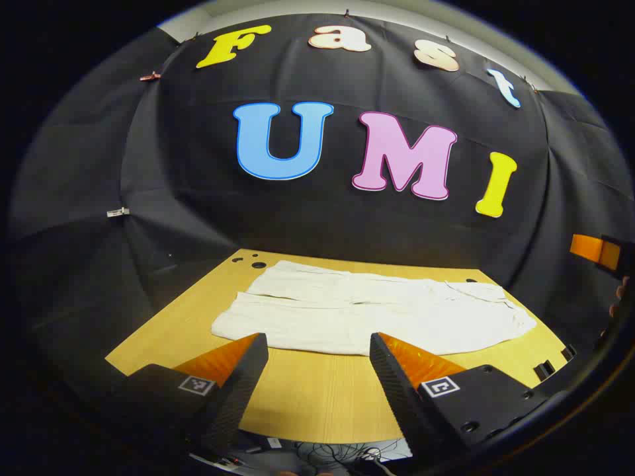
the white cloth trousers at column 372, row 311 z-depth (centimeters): 51.6
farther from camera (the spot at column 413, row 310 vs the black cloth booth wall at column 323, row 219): black cloth booth wall at column 323, row 219
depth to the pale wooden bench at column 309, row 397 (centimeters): 25.3
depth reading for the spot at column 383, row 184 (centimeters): 64.3
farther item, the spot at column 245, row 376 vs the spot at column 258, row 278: spot at column 258, row 278
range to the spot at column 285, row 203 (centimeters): 72.0
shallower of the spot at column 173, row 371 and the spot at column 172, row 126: spot at column 173, row 371
